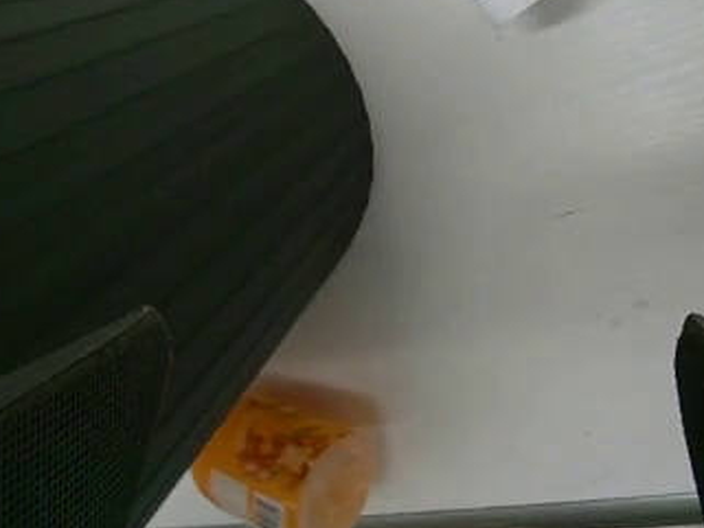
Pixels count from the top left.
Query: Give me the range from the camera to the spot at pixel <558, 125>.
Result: 33.6 cm
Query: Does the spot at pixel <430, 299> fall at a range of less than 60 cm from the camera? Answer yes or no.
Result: yes
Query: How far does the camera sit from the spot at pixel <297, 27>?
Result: 34.2 cm
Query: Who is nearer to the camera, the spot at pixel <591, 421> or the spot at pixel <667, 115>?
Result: the spot at pixel <667, 115>
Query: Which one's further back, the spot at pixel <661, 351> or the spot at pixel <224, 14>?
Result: the spot at pixel <661, 351>
